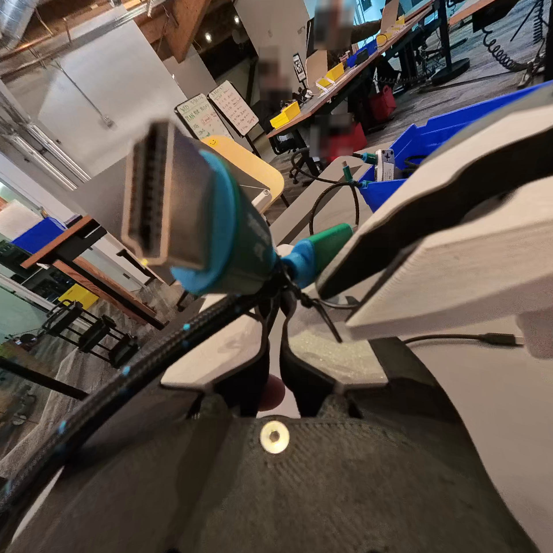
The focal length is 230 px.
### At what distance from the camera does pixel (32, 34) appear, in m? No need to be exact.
2.65 m

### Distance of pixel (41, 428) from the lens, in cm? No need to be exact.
228 cm

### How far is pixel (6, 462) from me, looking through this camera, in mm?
2184 mm

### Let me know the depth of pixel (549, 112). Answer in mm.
75 mm

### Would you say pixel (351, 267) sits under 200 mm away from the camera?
yes

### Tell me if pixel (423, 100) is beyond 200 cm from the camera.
yes

